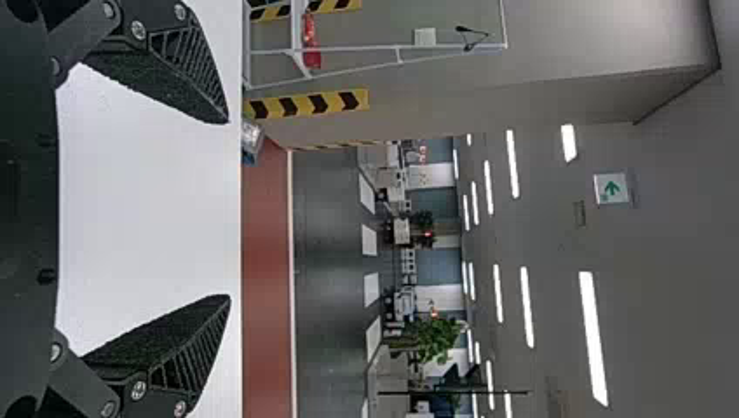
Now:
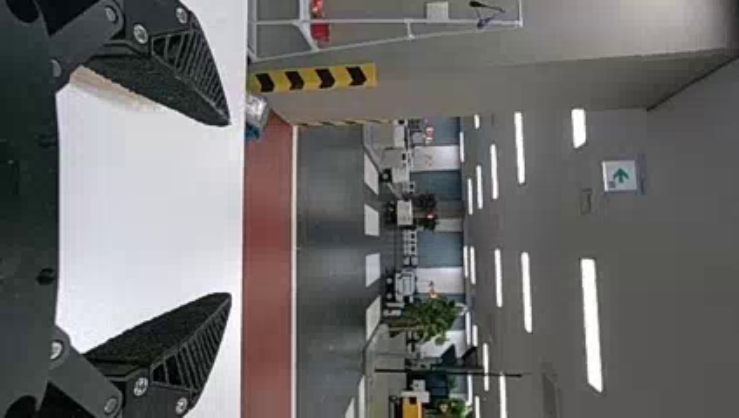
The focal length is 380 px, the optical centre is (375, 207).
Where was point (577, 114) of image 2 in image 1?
[567, 129]
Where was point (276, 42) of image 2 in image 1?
[269, 71]
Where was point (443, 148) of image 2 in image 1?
[437, 166]
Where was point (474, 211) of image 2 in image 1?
[471, 227]
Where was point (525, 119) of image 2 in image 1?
[516, 136]
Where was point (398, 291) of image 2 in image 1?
[397, 311]
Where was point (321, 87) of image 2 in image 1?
[314, 113]
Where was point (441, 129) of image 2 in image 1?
[434, 147]
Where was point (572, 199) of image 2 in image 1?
[566, 212]
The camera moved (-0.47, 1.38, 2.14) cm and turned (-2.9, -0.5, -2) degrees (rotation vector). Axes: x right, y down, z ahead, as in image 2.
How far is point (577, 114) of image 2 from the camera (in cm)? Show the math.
In image 1: (567, 129)
Lens distortion: small
With the camera's turn undone = (567, 129) rotated by (2.9, 0.5, 2) degrees = (576, 115)
Disparity in x = 576 − 577 = -1 px, too small to triangulate
Depth by eye ≈ 395.9 cm
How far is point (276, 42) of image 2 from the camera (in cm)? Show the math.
In image 1: (269, 71)
Lens distortion: small
With the camera's turn undone = (269, 71) rotated by (2.9, 0.5, 2) degrees = (276, 46)
Disparity in y = 46 − 42 = 4 px, too small to triangulate
Depth by eye ≈ 225.0 cm
